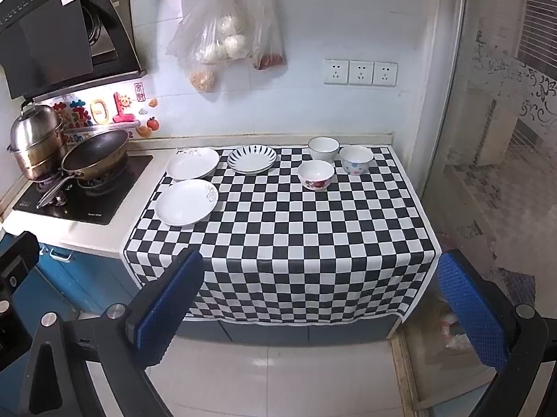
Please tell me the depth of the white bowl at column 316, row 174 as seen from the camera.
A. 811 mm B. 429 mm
A.
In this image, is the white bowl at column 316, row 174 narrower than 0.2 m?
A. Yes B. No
A.
